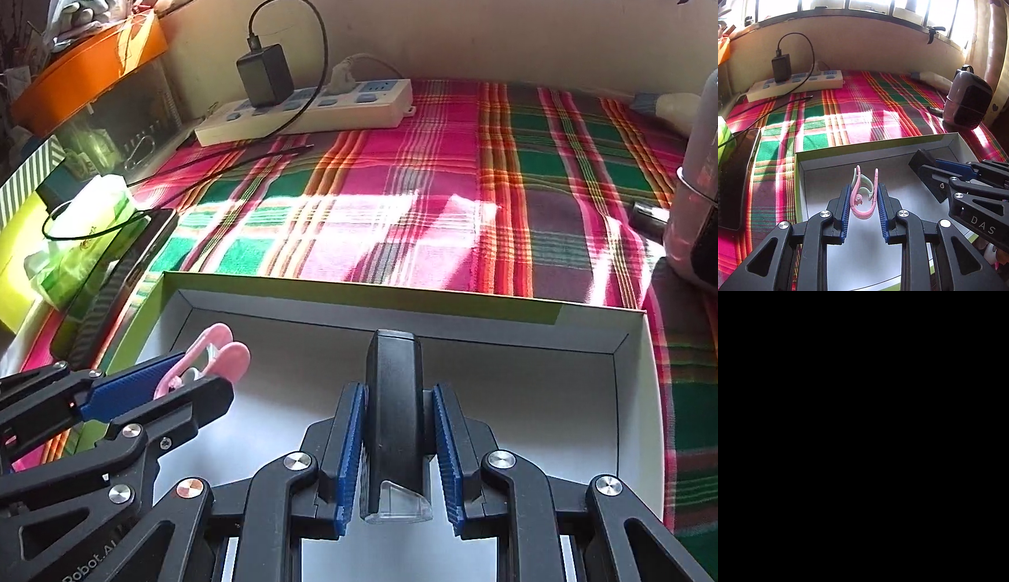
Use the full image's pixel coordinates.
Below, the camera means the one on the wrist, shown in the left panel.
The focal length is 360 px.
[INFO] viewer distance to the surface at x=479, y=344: 15.1cm
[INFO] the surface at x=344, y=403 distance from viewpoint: 10.4cm
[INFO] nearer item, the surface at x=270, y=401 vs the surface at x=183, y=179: the surface at x=270, y=401
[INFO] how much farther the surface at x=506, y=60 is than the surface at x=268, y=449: 17.8cm
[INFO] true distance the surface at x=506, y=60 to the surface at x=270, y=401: 41.3cm
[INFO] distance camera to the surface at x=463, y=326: 14.5cm
